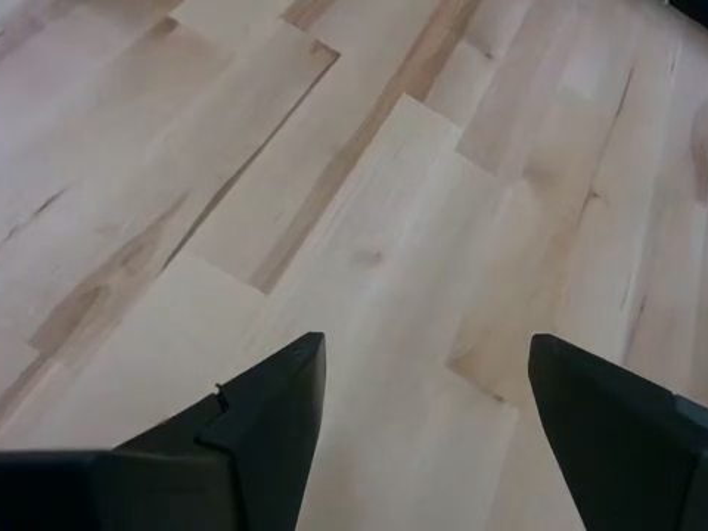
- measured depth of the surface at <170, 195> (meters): 0.23
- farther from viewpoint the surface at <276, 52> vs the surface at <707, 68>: surface at <707, 68>
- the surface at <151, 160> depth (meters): 0.23
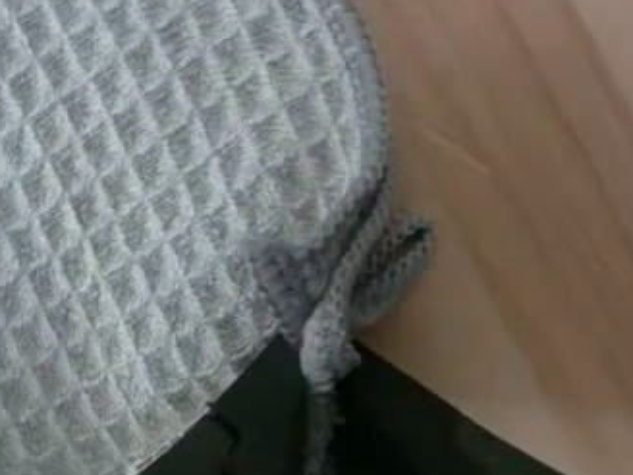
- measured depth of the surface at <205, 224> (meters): 0.10
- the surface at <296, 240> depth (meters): 0.10
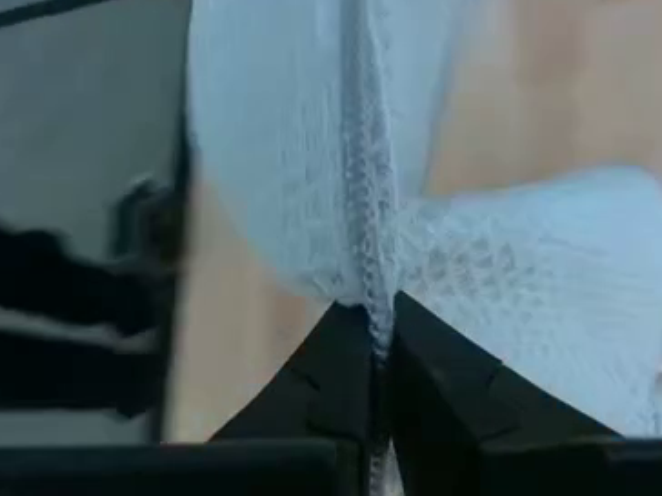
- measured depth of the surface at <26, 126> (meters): 1.74
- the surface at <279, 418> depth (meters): 0.06
